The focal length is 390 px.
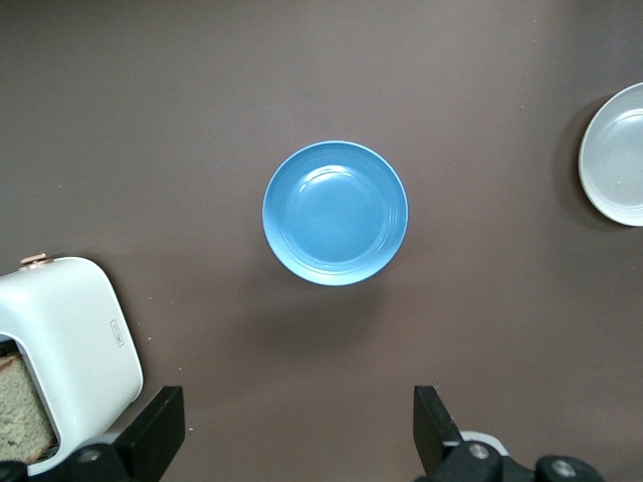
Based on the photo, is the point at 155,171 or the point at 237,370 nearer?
the point at 155,171

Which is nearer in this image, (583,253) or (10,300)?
(10,300)

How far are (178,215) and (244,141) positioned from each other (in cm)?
14.1

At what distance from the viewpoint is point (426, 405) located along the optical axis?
0.13 m

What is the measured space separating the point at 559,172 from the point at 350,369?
0.42 meters

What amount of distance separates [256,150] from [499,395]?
528 millimetres

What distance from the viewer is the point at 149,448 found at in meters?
0.12

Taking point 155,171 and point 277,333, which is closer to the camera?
point 155,171

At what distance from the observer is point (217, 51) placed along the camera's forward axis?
517mm

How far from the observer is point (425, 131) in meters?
0.54

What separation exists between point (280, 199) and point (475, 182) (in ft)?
0.91

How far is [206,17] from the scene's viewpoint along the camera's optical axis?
51.0 cm

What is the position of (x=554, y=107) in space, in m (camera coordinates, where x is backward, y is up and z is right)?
(-0.542, 0.193, 0.321)

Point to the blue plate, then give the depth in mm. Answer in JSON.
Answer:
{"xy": [336, 212], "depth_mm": 551}

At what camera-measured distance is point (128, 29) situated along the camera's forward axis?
509mm

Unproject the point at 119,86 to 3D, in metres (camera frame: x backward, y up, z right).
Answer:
(-0.520, 0.213, -0.277)

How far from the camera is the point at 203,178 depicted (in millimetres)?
542

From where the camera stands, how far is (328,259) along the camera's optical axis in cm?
55.8
